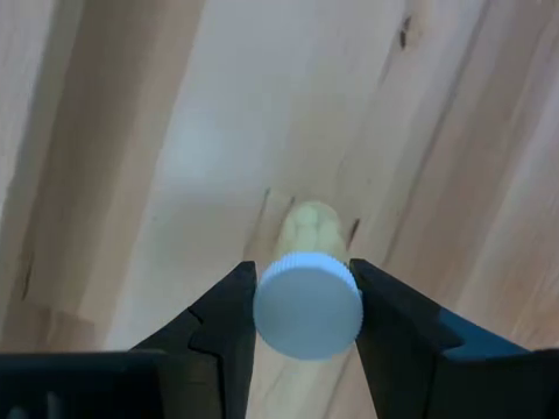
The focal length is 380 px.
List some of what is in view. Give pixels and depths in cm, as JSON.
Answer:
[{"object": "pale yellowish medicine bottle", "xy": [308, 234], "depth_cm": 14.5}]

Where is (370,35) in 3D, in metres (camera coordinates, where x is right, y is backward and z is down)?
(0.033, -0.138, -0.063)

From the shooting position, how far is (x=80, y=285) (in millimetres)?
153

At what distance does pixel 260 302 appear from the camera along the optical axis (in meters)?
0.088

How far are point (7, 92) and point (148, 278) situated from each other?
3.26 inches

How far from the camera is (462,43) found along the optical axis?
0.452 feet

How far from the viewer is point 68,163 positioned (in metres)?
0.147

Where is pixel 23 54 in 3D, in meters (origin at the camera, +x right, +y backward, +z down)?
(-0.069, -0.099, -0.042)

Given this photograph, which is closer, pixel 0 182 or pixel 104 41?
pixel 0 182

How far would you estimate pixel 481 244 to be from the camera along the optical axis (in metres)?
0.148

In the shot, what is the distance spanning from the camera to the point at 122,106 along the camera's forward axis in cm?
14.3

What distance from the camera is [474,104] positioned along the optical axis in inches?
5.54

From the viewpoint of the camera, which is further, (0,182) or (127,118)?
(127,118)

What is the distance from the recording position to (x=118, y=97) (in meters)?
0.143

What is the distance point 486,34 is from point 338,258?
0.097 m

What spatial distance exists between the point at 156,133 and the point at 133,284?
6.2 centimetres

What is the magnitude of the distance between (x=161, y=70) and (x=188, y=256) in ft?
0.239
